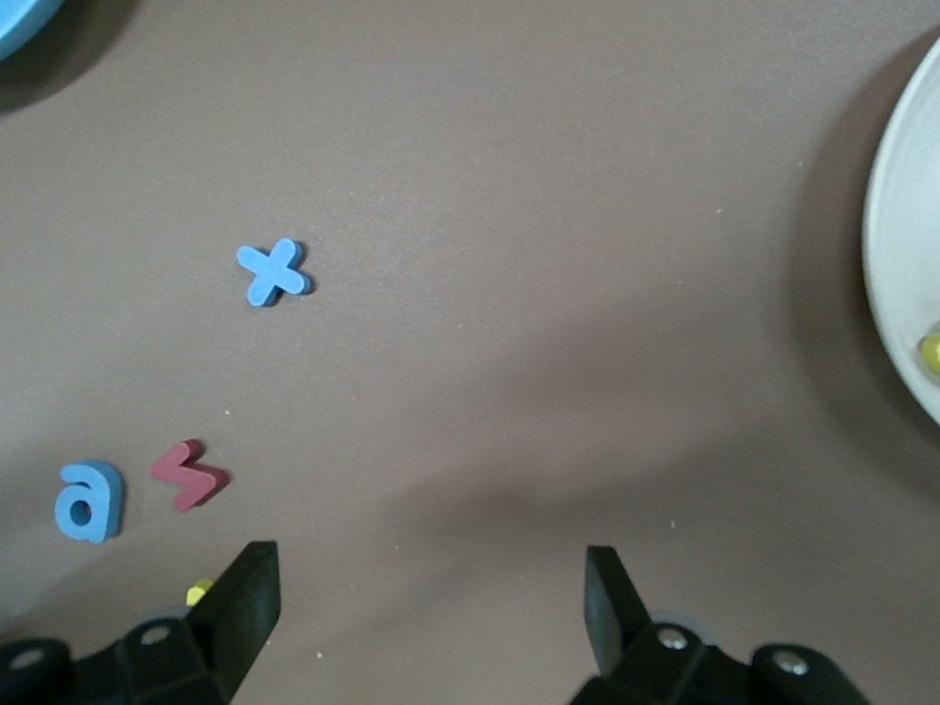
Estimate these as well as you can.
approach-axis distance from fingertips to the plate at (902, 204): 1.9 in.
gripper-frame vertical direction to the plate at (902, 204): Up.
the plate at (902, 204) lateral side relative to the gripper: Right.
